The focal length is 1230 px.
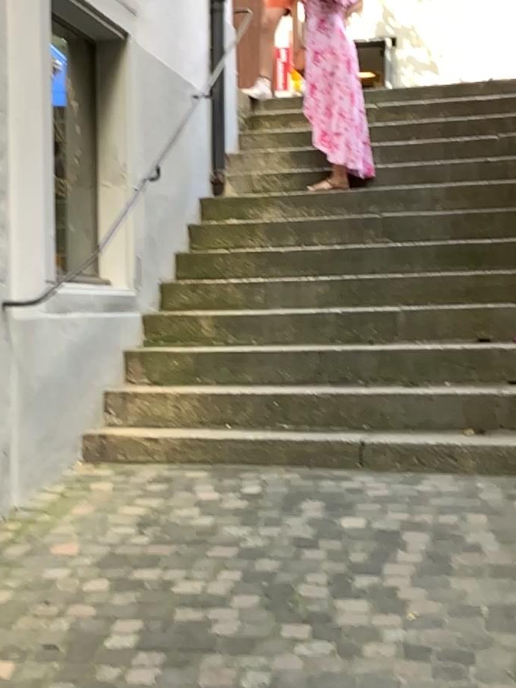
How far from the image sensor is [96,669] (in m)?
3.18

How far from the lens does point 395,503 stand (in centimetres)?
443

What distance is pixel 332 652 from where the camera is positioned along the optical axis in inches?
127

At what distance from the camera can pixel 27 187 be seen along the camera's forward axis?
4775 mm
